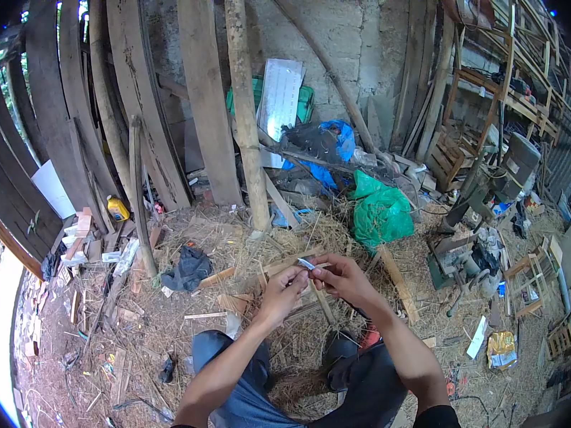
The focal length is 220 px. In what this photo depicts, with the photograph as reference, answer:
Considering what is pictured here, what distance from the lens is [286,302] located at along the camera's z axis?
1.095 ft

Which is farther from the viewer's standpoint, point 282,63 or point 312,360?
point 282,63

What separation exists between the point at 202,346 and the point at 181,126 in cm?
130.4

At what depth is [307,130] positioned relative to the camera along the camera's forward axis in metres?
1.102

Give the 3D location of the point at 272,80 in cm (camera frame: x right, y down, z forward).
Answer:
(-7.2, -78.4, 112.1)

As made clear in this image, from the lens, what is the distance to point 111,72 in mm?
841

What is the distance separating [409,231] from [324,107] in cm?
99.1

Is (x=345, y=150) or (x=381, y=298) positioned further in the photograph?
(x=345, y=150)

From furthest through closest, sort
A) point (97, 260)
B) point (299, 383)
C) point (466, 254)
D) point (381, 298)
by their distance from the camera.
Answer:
point (97, 260) > point (466, 254) > point (299, 383) > point (381, 298)

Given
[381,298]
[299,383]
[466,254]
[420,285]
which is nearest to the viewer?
[381,298]

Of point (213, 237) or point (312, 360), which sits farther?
point (213, 237)

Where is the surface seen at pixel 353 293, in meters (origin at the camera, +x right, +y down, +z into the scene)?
(0.112, 0.130, 0.334)

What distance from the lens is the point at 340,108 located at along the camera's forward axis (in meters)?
1.396

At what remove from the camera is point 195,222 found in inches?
45.83

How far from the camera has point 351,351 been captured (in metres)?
0.658

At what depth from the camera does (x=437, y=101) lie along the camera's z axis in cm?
110.9

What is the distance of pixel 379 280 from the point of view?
0.858 m

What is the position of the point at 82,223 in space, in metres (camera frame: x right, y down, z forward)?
(-1.311, 0.049, 0.960)

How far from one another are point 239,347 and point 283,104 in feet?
4.022

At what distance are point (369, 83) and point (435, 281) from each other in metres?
1.286

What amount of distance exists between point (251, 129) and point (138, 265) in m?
0.891

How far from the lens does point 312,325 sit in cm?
78.4

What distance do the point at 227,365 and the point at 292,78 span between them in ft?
4.438
